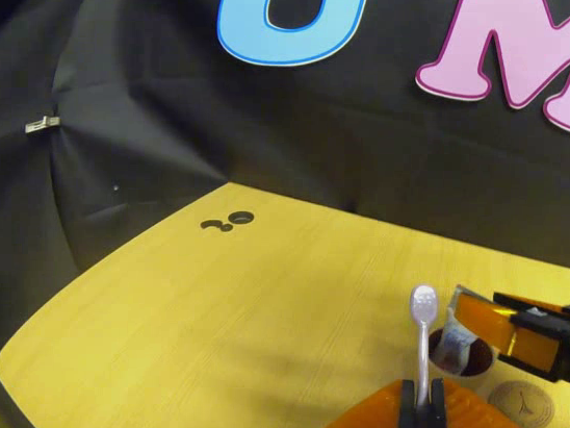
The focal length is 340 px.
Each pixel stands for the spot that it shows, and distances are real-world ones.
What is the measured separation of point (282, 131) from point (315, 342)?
0.442 m

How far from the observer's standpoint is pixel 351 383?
1.092 feet

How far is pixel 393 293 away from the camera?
0.478 meters

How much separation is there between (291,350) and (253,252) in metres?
0.237

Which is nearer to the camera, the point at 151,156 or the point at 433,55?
the point at 433,55

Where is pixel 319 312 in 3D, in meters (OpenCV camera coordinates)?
(0.043, 0.155, 0.447)

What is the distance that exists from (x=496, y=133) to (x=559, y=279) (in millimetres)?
359

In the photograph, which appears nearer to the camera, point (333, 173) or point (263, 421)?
point (263, 421)

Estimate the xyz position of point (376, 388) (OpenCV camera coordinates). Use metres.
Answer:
(0.086, 0.225, 0.321)

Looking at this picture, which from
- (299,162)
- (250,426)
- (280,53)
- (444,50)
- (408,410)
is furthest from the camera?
(299,162)

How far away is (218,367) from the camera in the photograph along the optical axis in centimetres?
36.2

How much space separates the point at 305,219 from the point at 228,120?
294 mm

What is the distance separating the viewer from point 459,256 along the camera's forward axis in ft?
1.844

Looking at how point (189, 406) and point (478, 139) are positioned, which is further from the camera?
point (478, 139)

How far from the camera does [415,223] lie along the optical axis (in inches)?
24.56

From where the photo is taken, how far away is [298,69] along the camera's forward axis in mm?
540

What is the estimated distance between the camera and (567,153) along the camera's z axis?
38.4 centimetres

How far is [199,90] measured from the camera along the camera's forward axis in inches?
26.26

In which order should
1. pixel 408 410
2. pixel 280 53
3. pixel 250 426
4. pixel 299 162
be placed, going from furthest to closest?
pixel 299 162
pixel 280 53
pixel 250 426
pixel 408 410

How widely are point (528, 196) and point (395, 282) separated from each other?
0.294 metres

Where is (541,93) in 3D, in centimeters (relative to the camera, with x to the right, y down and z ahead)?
(35.7, -22.4, 36.0)

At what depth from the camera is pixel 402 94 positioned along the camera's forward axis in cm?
48.0

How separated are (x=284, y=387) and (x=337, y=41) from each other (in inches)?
21.81
